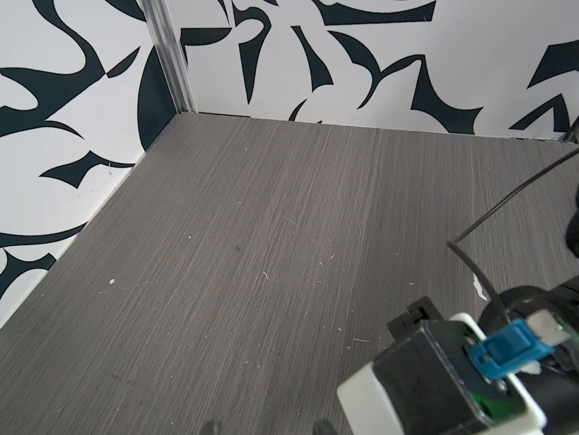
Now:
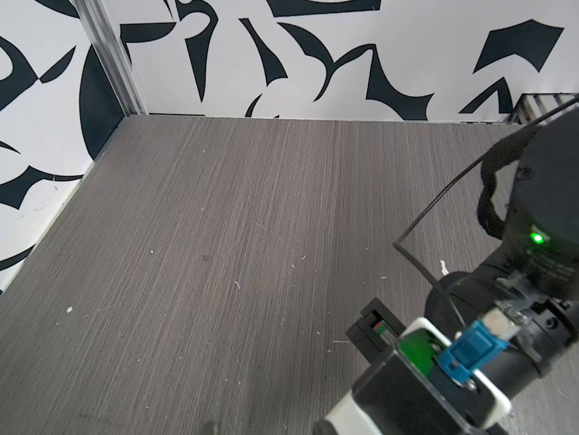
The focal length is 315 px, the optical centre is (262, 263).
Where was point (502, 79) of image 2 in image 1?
[560, 96]
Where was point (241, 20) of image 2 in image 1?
[293, 28]
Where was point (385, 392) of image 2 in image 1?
moved
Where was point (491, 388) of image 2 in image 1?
moved
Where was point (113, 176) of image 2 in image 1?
[161, 166]
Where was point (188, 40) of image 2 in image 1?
[241, 45]
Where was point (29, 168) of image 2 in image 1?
[90, 153]
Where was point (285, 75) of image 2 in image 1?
[331, 82]
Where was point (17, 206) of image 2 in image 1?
[76, 185]
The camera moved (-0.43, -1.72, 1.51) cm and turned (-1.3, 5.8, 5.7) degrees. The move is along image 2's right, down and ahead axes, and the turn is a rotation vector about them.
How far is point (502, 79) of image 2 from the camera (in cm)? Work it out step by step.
Match in image 1: (560, 96)
Lens distortion: small, but non-square pixels can throw off triangulation
Depth by eye ~ 50.1 cm
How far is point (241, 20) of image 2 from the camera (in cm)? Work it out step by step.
Match in image 1: (293, 28)
Lens distortion: small, but non-square pixels can throw off triangulation
Depth by eye ~ 49.7 cm
